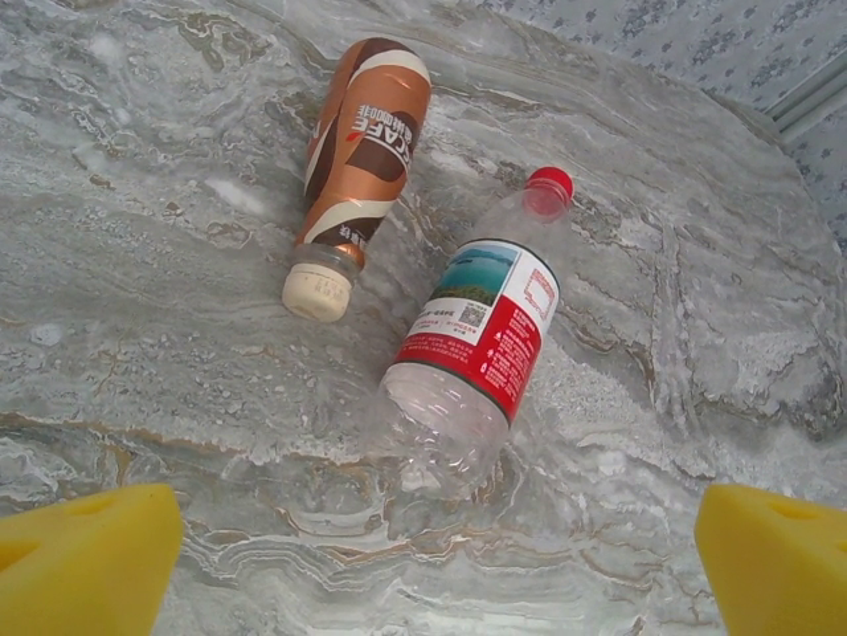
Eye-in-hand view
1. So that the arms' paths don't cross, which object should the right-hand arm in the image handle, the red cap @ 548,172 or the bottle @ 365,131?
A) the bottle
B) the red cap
B
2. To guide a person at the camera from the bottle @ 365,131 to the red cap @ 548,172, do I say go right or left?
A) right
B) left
A
